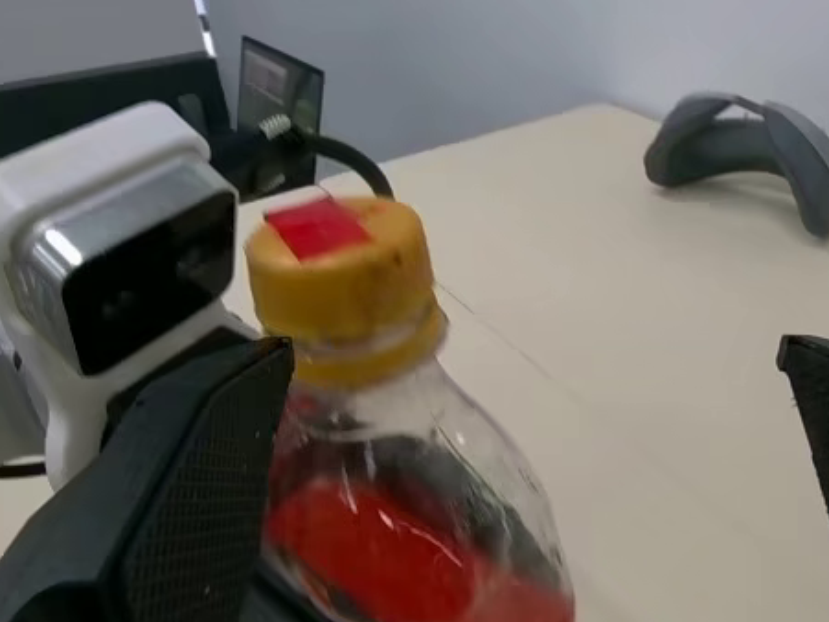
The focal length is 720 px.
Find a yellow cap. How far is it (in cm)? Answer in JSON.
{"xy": [340, 273], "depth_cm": 12.3}
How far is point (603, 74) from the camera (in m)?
0.83
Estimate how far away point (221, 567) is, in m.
0.07
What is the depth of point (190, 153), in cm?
15.5
